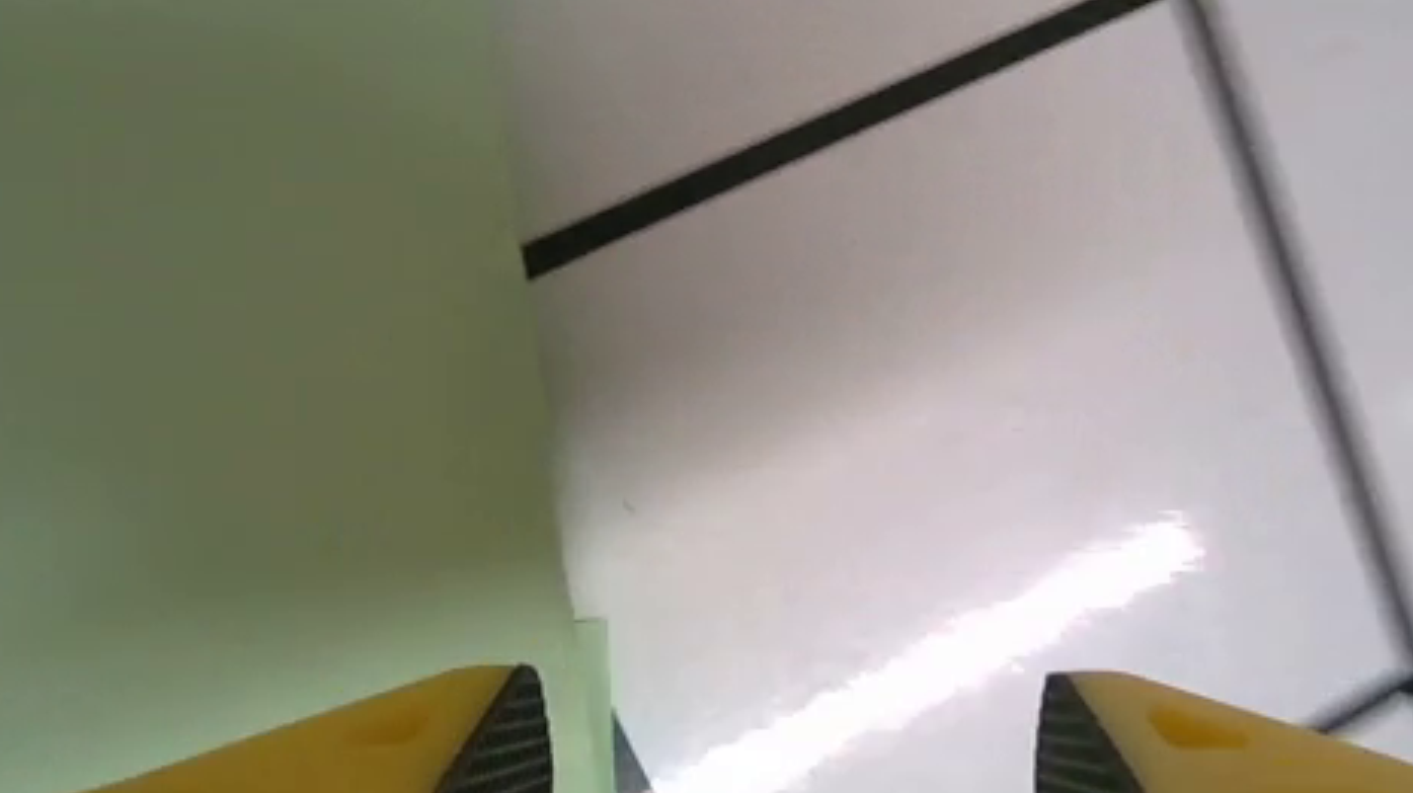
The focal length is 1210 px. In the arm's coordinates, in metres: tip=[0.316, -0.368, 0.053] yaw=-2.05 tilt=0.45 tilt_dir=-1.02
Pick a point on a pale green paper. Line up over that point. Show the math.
Pale green paper: pixel (177, 408)
Going straight down, the gripper lands at: (693, 550)
Offset right in the picture ≈ -0.055 m
Offset up in the picture ≈ 0.019 m
Picture right, in the arm's axes = (cos(yaw), sin(yaw)) = (cos(-2.05), sin(-2.05)) = (-0.461, -0.887)
Picture up, in the arm's axes = (-sin(yaw), cos(yaw)) = (0.887, -0.461)
Move = offset right · picture right + offset up · picture up = -0.055 · (-0.461, -0.887) + 0.019 · (0.887, -0.461) = (0.042, 0.040) m
Target = tip + move = (0.316, -0.368) + (0.042, 0.040) = (0.358, -0.328) m
Length of the move = √(0.042² + 0.040²) = 0.058 m
Lined up to begin with (within 0.02 m)? 0.058 ≥ 0.02, so no
